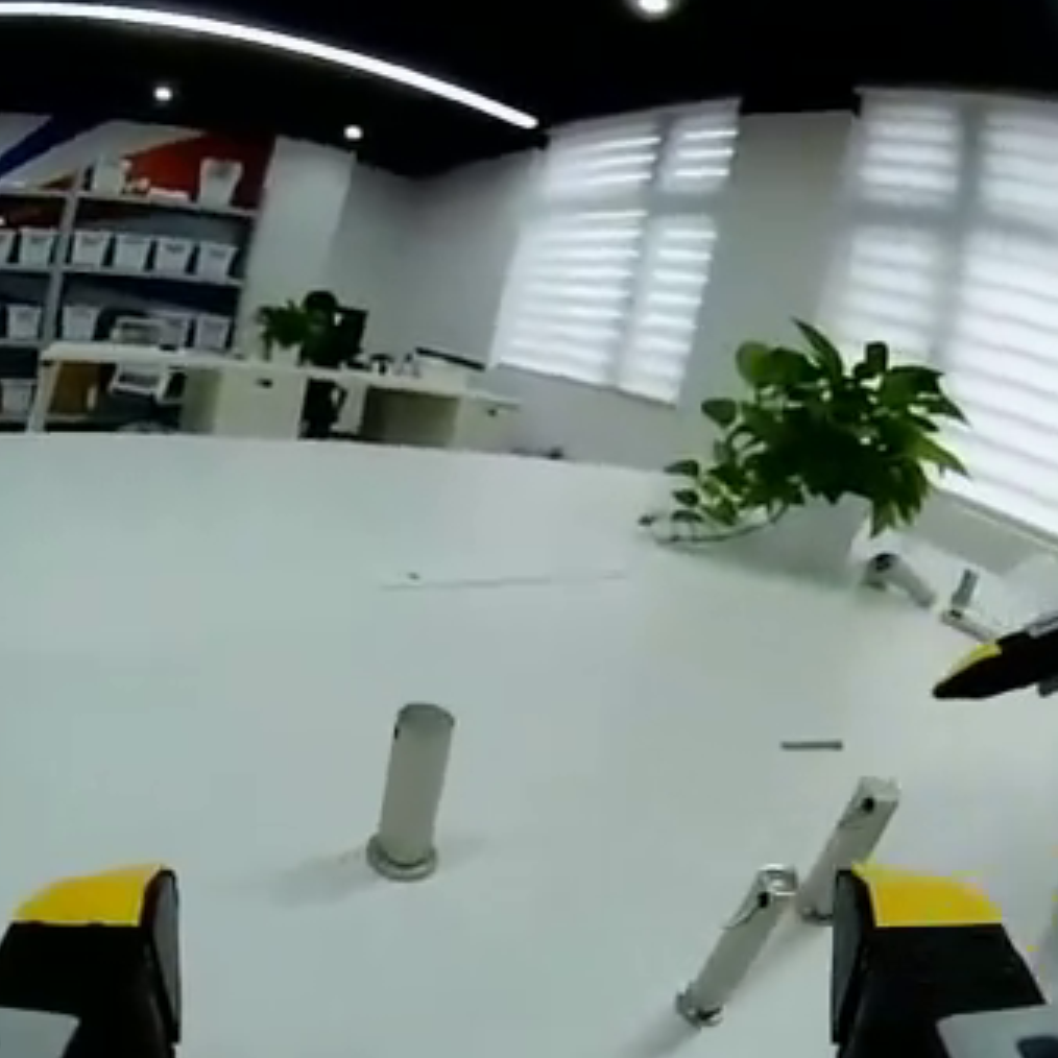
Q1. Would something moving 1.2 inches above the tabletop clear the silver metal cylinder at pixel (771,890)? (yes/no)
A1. no

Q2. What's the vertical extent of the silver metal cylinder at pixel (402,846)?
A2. roughly 2.6 inches

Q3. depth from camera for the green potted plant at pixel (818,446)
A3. roughly 32.6 inches

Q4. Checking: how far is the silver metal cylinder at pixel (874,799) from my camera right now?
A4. roughly 8.4 inches

